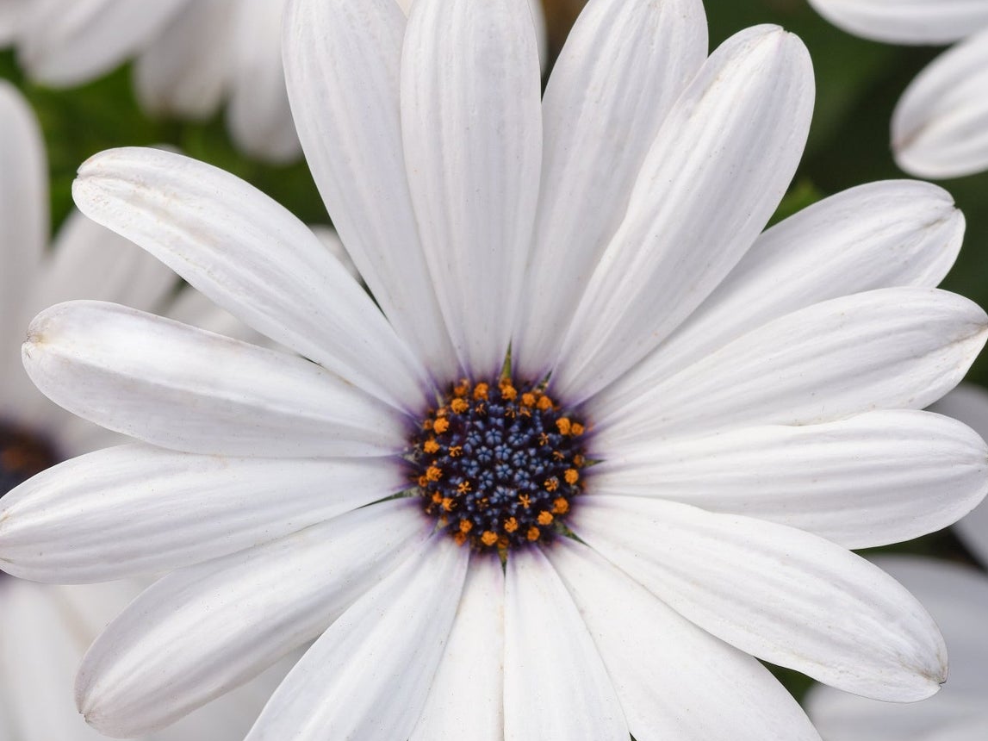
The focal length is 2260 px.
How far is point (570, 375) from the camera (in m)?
0.144
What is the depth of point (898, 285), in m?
0.130
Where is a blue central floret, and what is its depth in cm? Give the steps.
Position in the image: (499, 463)
Opposite edges: (438, 407), (563, 524)
Size in pixels = √((563 - 438)² + (524 - 407)²) = 171 px
True size ≈ 1.1 cm
Depth = focal length · true size / size in pixels = 2260 · 1.1 / 171 = 14.5 cm
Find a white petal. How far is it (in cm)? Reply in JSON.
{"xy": [475, 142], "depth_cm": 13.0}
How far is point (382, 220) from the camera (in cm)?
13.3
